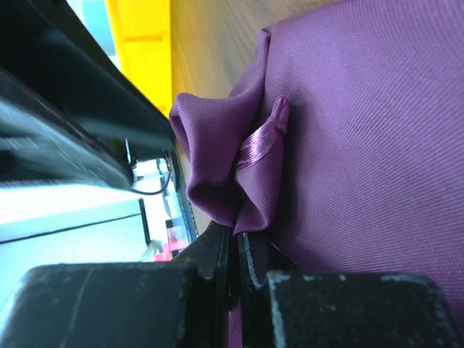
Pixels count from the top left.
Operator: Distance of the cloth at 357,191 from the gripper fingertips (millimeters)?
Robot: Distance is 83 millimeters.
